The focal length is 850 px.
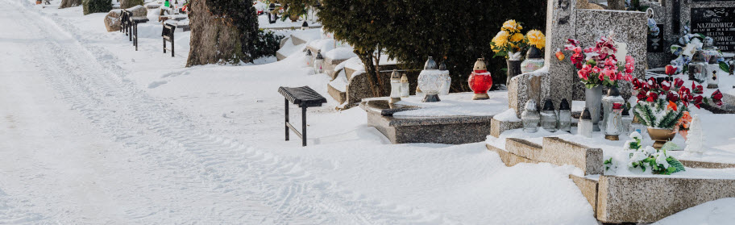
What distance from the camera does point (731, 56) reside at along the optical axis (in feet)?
38.6

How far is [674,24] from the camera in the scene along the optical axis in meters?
12.1

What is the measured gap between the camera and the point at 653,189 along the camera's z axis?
5.91 metres

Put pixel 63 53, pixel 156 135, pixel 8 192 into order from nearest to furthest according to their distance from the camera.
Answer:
pixel 8 192 < pixel 156 135 < pixel 63 53

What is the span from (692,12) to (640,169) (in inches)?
255

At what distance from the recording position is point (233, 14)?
16.6 m

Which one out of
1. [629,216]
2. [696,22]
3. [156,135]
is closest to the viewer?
[629,216]

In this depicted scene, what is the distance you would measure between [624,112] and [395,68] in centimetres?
450

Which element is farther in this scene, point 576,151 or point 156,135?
point 156,135

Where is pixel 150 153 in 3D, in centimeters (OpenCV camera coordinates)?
(-225, 43, 884)

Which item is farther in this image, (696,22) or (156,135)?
(696,22)

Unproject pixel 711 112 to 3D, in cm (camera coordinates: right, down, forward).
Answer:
(369, 0, 916)

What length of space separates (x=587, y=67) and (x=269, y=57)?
1130 centimetres

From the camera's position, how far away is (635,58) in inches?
344

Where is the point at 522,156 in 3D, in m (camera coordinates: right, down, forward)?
(1.33, 0.38, 7.30)

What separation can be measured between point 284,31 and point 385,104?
10.9 meters

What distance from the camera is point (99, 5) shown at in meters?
32.1

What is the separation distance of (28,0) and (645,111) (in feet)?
127

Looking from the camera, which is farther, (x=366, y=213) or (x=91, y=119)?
(x=91, y=119)

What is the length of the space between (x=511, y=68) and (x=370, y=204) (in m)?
3.45

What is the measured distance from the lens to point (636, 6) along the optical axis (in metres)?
13.5

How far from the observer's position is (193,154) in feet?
28.7

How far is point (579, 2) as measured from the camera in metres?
10.3
